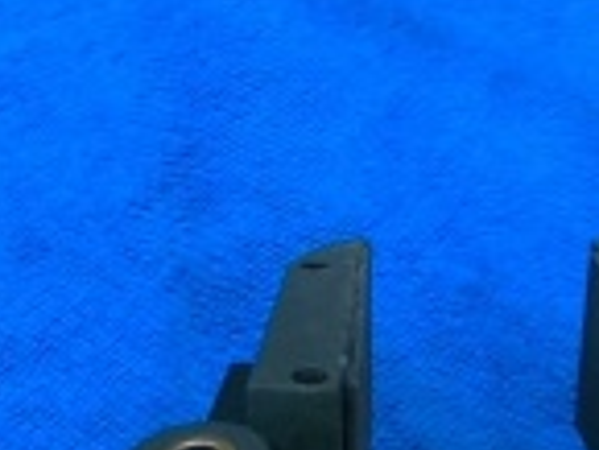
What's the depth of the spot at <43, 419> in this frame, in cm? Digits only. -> 14.7
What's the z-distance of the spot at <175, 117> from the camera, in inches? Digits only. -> 7.4
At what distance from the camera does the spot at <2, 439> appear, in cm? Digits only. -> 14.6
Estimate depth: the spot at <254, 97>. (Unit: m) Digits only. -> 0.190
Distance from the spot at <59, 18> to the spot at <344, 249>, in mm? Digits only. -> 132
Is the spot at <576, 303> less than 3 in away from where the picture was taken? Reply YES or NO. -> NO
